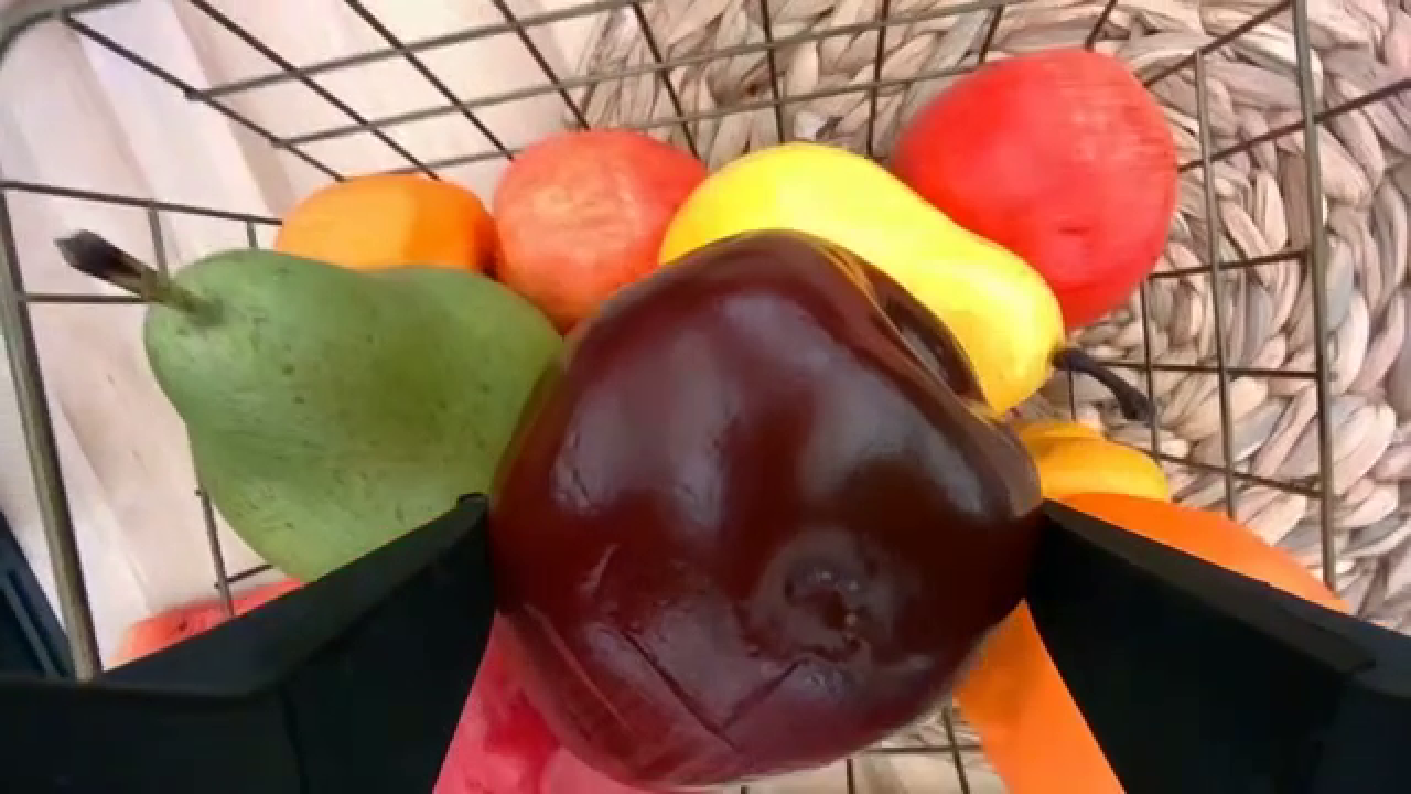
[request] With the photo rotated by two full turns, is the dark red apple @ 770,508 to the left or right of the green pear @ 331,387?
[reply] right
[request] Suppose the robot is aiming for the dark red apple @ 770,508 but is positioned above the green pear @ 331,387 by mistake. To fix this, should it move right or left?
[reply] right
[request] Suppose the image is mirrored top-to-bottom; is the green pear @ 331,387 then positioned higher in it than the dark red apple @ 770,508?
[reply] no
